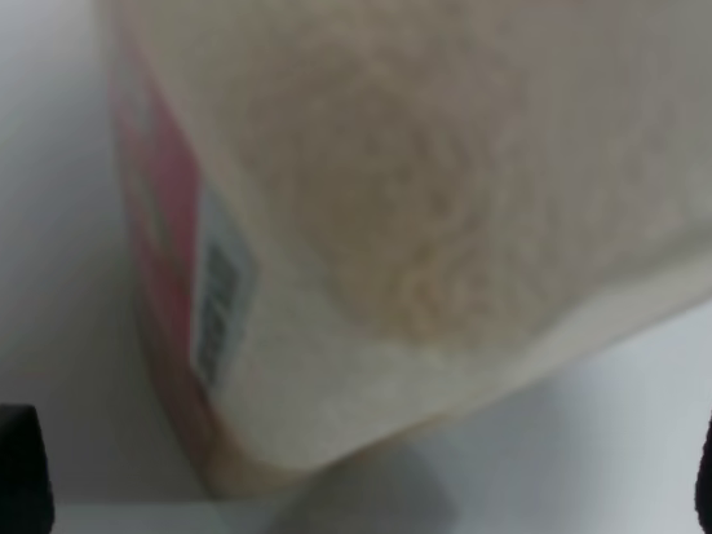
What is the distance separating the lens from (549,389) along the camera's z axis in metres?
0.197

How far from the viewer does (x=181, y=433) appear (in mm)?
171

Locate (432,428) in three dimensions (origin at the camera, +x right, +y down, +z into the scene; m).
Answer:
(0.018, 0.039, 0.186)

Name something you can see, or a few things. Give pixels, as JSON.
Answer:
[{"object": "drink", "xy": [433, 197]}]

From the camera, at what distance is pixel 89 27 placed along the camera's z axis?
0.678 feet

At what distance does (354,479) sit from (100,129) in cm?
10.6

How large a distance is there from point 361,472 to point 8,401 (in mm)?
78

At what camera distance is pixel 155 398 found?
175 millimetres

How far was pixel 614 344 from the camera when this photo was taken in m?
0.211

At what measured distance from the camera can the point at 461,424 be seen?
188 mm

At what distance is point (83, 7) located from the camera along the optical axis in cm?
20.9

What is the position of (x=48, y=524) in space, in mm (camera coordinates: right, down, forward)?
(-47, 39, 120)

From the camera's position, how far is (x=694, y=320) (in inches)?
8.76
